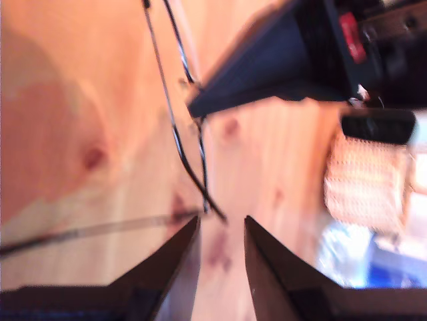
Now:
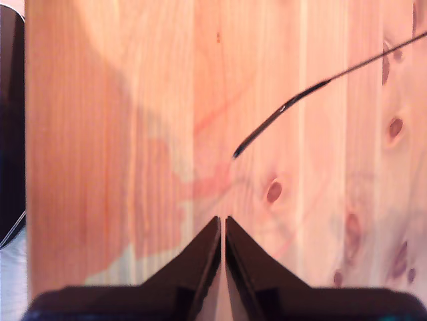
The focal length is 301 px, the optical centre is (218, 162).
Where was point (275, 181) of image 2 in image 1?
[97, 146]
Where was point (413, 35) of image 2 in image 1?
hidden
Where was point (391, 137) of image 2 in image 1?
[228, 134]
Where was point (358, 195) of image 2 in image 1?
[187, 180]
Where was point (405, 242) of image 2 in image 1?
[224, 231]
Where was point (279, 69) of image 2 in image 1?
[123, 32]
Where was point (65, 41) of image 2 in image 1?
out of view
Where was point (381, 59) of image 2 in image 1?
hidden
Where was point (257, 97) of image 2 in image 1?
[90, 52]
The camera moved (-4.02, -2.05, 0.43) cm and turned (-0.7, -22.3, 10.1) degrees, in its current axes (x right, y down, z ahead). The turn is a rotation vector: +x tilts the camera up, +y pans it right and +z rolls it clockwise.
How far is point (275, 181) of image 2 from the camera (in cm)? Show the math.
Same point in image 1: (97, 146)
Lens distortion: small
Corrected for the turn = (97, 146) rotated by (0.7, 22.3, -10.1) degrees = (218, 154)
Shift in x = 218 - 275 = -57 px
Pixels from centre = 218 - 218 = 0 px
Depth = (focal length * move right - pixels from centre * move ahead) / shift = (301 * (-4.02) - 0 * 0.43) / (-57) = (-1210.02 - 0) / (-57) = -1210.02 / (-57) = 21.2 cm
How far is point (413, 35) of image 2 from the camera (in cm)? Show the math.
Same point in image 1: hidden, so can't triangulate
Depth by eye ~ 29.9 cm
